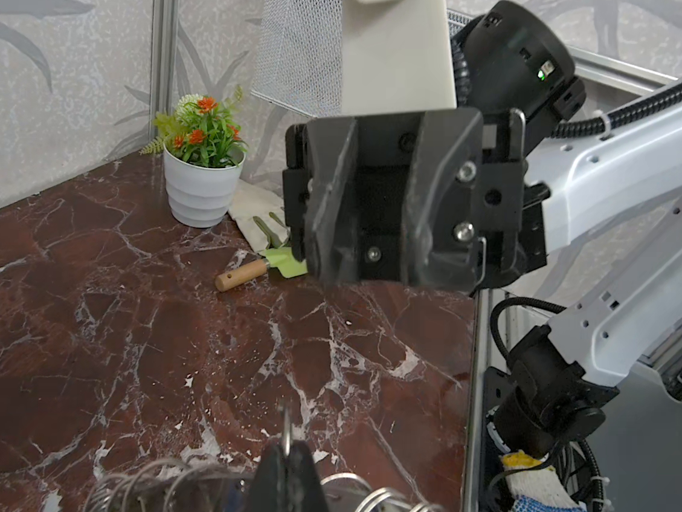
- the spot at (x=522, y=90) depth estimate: 22.5 centimetres.
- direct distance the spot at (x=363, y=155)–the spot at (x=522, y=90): 10.7 centimetres.
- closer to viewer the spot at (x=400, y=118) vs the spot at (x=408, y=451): The spot at (x=400, y=118).
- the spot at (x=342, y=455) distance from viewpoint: 44.8 centimetres.
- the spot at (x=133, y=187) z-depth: 68.4 centimetres.
